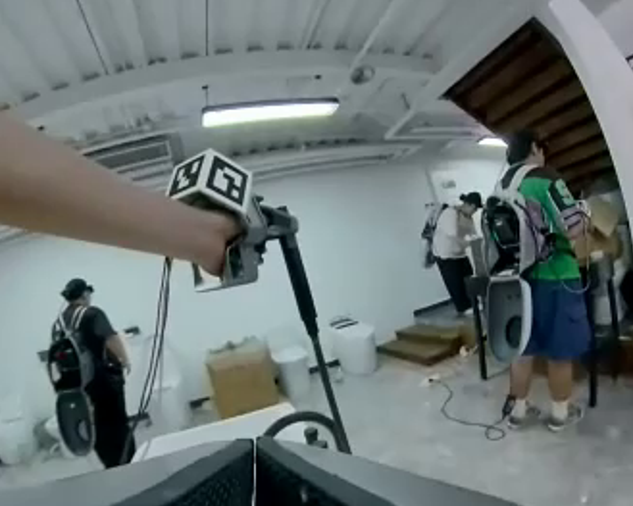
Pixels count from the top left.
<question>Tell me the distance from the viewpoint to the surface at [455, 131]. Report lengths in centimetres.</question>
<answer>roughly 388.8 centimetres</answer>
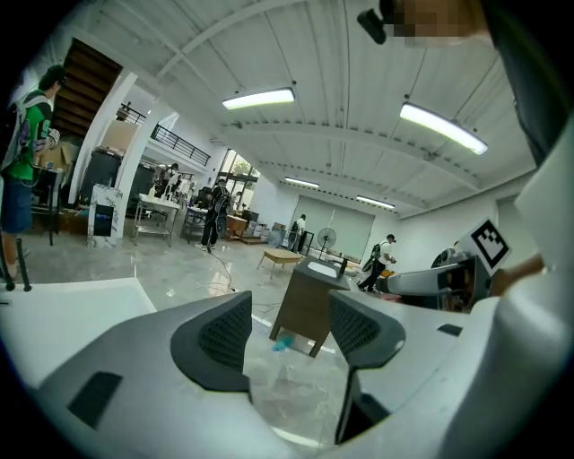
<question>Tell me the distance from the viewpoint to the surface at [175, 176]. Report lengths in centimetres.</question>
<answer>roughly 265.8 centimetres</answer>
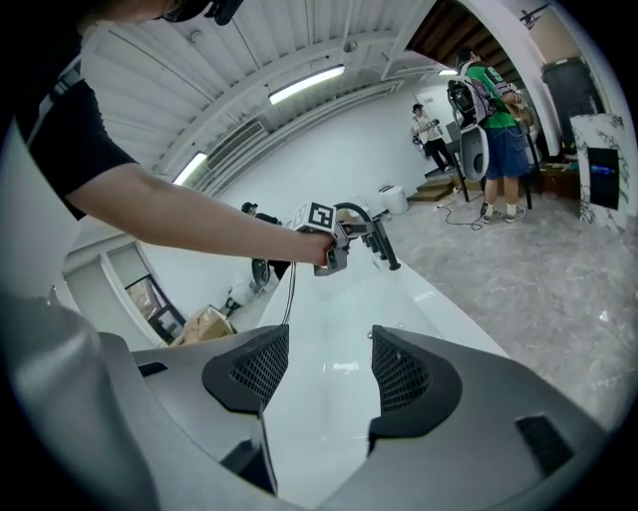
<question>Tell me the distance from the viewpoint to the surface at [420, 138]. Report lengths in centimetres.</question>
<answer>roughly 260.8 centimetres</answer>
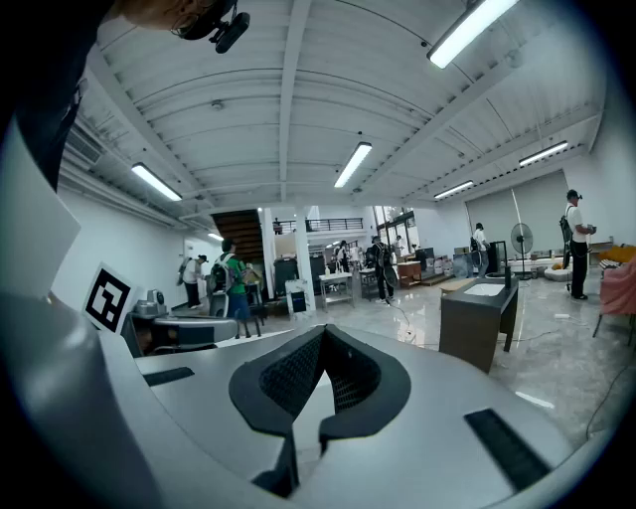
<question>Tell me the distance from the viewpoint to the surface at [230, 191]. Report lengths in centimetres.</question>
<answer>roughly 285.2 centimetres</answer>
